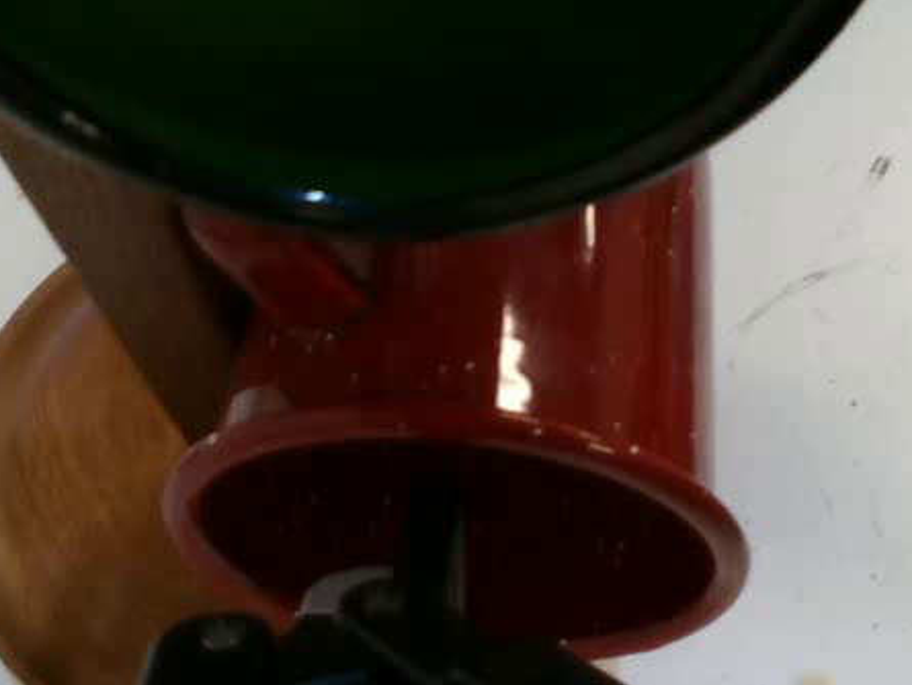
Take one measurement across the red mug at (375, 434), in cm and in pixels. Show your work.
Actual size ≈ 8.2 cm
Edges: (190, 452), (706, 404)
Apparent size = √((706 − 190)² + (452 − 404)²) = 518 px
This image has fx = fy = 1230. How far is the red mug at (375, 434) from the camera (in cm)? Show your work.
Distance = focal length × actual size / apparent size = 1230 × 8.2 / 518 = 19.5 cm
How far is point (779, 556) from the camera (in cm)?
29.9
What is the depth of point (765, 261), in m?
0.338
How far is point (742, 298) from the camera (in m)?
0.333
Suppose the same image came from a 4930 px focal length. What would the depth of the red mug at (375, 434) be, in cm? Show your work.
Distance = focal length × actual size / apparent size = 4930 × 8.2 / 518 = 78.0 cm
